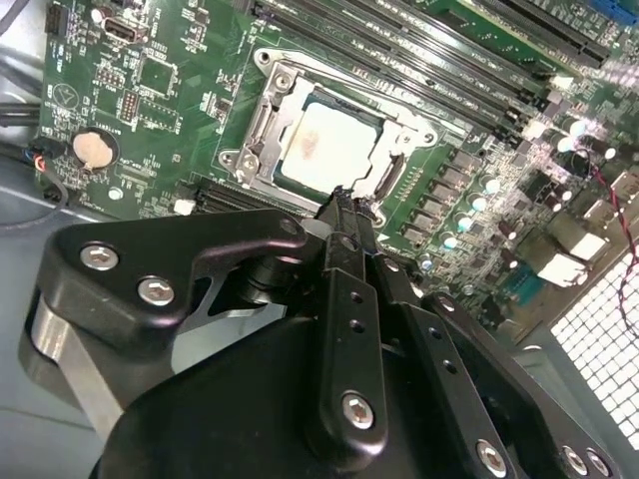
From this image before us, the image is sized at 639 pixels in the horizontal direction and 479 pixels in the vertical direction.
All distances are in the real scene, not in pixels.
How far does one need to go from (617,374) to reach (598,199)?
9.2cm

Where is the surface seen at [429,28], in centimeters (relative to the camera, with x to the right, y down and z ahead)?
(5.2, -9.7, 18.1)

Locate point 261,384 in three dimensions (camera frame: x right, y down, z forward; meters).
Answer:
(-0.010, 0.025, 0.067)

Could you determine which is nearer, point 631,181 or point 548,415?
point 548,415

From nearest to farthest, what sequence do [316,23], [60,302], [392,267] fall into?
[60,302]
[392,267]
[316,23]

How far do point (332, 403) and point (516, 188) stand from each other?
0.207m

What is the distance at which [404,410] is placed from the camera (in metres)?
0.076

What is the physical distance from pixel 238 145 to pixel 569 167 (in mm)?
182

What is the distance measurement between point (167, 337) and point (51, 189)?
0.657ft

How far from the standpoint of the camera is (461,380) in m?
0.080

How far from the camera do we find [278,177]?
21.8cm

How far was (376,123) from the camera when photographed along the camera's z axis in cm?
20.4

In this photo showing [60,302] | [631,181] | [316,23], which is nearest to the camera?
[60,302]

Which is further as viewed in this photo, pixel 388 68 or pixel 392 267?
pixel 388 68

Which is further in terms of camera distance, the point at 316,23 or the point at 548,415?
the point at 316,23

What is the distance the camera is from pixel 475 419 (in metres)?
0.071

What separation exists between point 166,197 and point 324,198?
9.1cm

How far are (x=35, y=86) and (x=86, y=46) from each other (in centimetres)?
4.7

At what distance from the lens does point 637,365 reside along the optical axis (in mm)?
185

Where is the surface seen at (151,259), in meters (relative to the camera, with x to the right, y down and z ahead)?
(-0.032, 0.004, 0.075)

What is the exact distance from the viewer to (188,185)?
21.0 cm

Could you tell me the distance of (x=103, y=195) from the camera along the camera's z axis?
22.6cm

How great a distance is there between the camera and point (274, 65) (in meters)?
0.187
